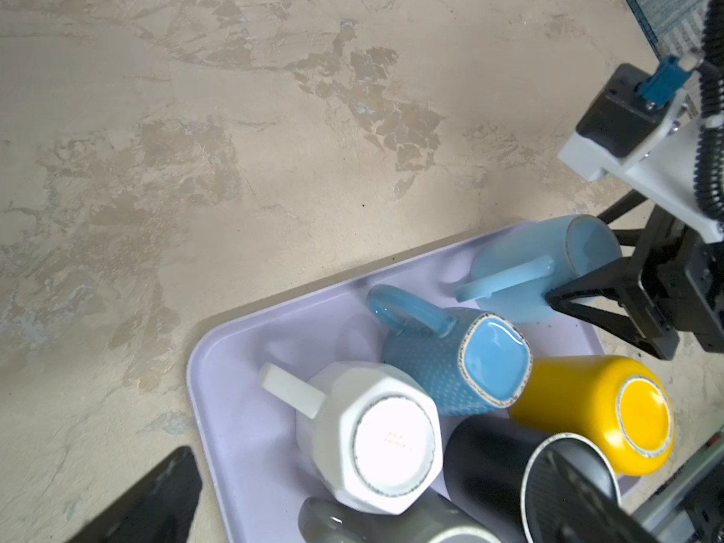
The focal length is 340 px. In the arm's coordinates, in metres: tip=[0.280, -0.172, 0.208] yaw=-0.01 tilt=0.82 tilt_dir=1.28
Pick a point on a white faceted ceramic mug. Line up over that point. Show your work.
White faceted ceramic mug: pixel (369, 433)
Where the gripper would land: (325, 434)
Gap right in the image ~ 0.020 m
Gap up in the image ~ 0.001 m
Image right, in the arm's axes = (cos(yaw), sin(yaw)) = (cos(-0.01), sin(-0.01)) = (1.000, -0.010)
Image up, in the arm's axes = (-sin(yaw), cos(yaw)) = (0.010, 1.000)
Move = gap right * image right + gap up * image up = 0.020 * (1.000, -0.010) + 0.001 * (0.010, 1.000) = (0.020, 0.001) m
Goal = tip + move = (0.280, -0.172) + (0.020, 0.001) = (0.300, -0.171) m
Distance to move = sqrt(0.020**2 + 0.001**2) = 0.02002 m
Already lined up (within 0.02 m)? 0.02002 >= 0.02, so no
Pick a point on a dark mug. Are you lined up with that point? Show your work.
Dark mug: pixel (493, 452)
Where the gripper would land: (325, 434)
Gap right in the image ~ 0.130 m
Gap up in the image ~ -0.020 m
Image right, in the arm's axes = (cos(yaw), sin(yaw)) = (cos(-0.01), sin(-0.01)) = (1.000, -0.010)
Image up, in the arm's axes = (-sin(yaw), cos(yaw)) = (0.010, 1.000)
Move = gap right * image right + gap up * image up = 0.130 * (1.000, -0.010) + (-0.020) * (0.010, 1.000) = (0.130, -0.021) m
Goal = tip + move = (0.280, -0.172) + (0.130, -0.021) = (0.410, -0.193) m
Distance to move = sqrt(0.130**2 + (-0.021)**2) = 0.132 m
Lined up (within 0.02 m)? 0.132 >= 0.02, so no
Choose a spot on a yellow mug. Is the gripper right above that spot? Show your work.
Yellow mug: pixel (600, 397)
Where the gripper would land: (325, 434)
Gap right in the image ~ 0.199 m
Gap up in the image ~ 0.015 m
Image right, in the arm's axes = (cos(yaw), sin(yaw)) = (cos(-0.01), sin(-0.01)) = (1.000, -0.010)
Image up, in the arm's axes = (-sin(yaw), cos(yaw)) = (0.010, 1.000)
Move = gap right * image right + gap up * image up = 0.199 * (1.000, -0.010) + 0.015 * (0.010, 1.000) = (0.199, 0.013) m
Goal = tip + move = (0.280, -0.172) + (0.199, 0.013) = (0.479, -0.159) m
Distance to move = sqrt(0.199**2 + 0.013**2) = 0.199 m
Lined up (within 0.02 m)? 0.199 >= 0.02, so no
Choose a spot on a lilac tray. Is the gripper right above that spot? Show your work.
Lilac tray: pixel (322, 328)
Where the gripper would land: (325, 434)
Gap right in the image ~ 0.010 m
Gap up in the image ~ 0.067 m
Image right, in the arm's axes = (cos(yaw), sin(yaw)) = (cos(-0.01), sin(-0.01)) = (1.000, -0.010)
Image up, in the arm's axes = (-sin(yaw), cos(yaw)) = (0.010, 1.000)
Move = gap right * image right + gap up * image up = 0.010 * (1.000, -0.010) + 0.067 * (0.010, 1.000) = (0.011, 0.067) m
Goal = tip + move = (0.280, -0.172) + (0.011, 0.067) = (0.291, -0.105) m
Distance to move = sqrt(0.011**2 + 0.067**2) = 0.068 m
Lined up (within 0.02 m)? 0.068 >= 0.02, so no
